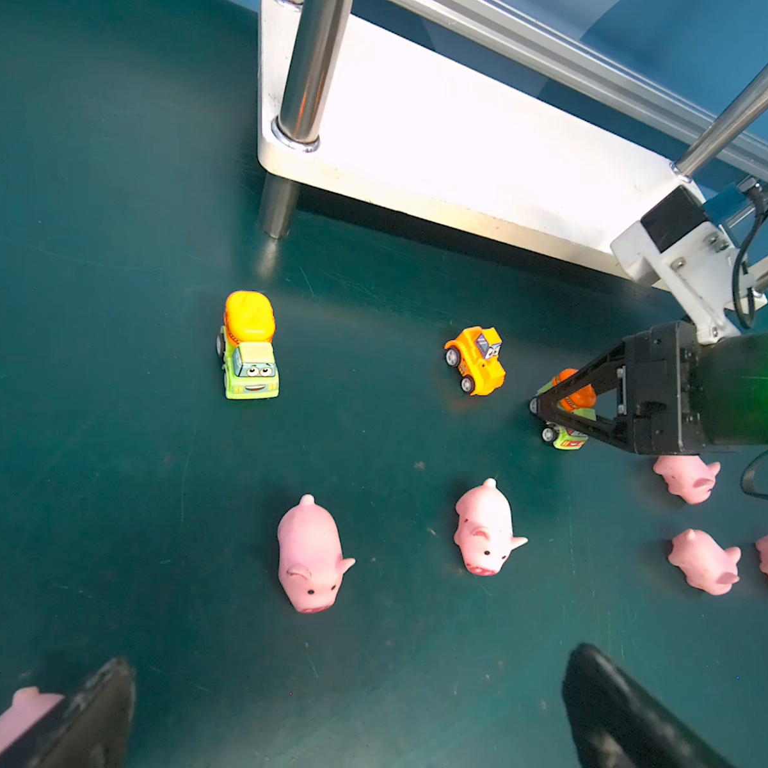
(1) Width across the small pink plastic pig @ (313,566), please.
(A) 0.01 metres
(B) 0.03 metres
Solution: (B) 0.03 metres
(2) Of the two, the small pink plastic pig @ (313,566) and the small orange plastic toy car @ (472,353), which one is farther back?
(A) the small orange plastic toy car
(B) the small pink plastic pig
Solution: (A) the small orange plastic toy car
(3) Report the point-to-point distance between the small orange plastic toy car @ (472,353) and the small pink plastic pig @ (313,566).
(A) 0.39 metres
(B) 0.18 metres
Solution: (B) 0.18 metres
